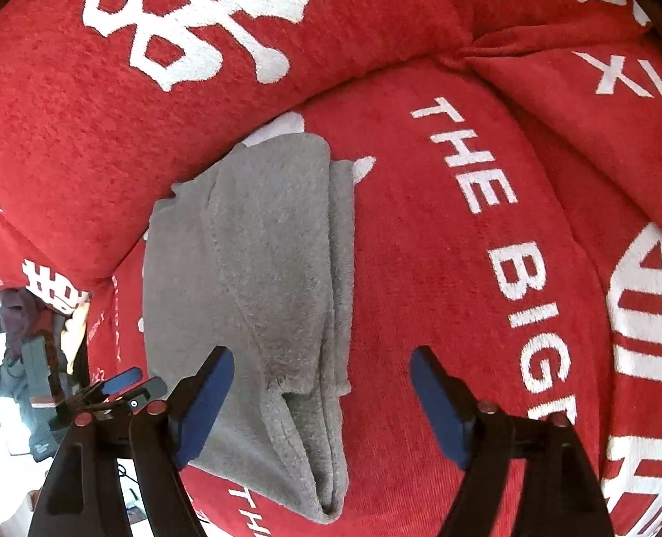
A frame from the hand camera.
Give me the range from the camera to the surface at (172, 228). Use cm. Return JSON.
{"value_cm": 25.8}
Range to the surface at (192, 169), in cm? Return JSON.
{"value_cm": 26.0}
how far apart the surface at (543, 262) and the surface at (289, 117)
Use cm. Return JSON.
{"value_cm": 23.3}
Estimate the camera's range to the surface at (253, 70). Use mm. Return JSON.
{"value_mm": 163}
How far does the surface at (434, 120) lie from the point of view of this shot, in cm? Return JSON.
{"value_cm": 17.7}
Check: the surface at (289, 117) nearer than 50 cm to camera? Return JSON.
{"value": true}
